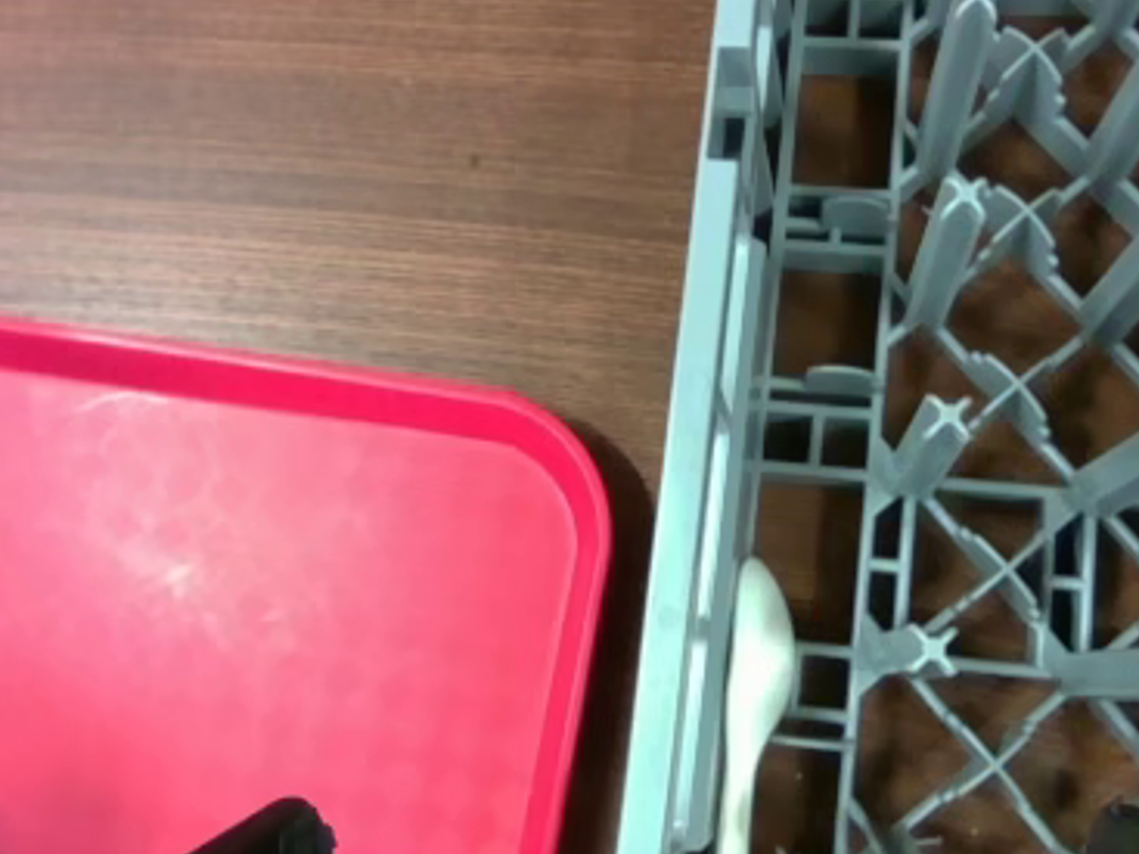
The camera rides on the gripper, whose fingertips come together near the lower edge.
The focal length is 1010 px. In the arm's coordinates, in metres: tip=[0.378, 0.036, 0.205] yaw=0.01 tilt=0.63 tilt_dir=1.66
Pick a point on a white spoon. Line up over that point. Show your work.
White spoon: at (755, 687)
Where the gripper would land: (747, 749)
Gap right in the picture ≈ 0.002 m
Gap up in the picture ≈ 0.016 m
Picture right, in the arm's axes = (cos(yaw), sin(yaw)) = (cos(0.01), sin(0.01)) = (1.000, 0.010)
Picture up, in the arm's axes = (-sin(yaw), cos(yaw)) = (-0.010, 1.000)
Move = gap right * picture right + gap up * picture up = 0.002 * (1.000, 0.010) + 0.016 * (-0.010, 1.000) = (0.002, 0.016) m
Goal = tip + move = (0.378, 0.036) + (0.002, 0.016) = (0.380, 0.052) m
Length of the move = sqrt(0.002^2 + 0.016^2) = 0.016 m
Lined up already (within 0.02 m)? 0.016 < 0.02, so yes
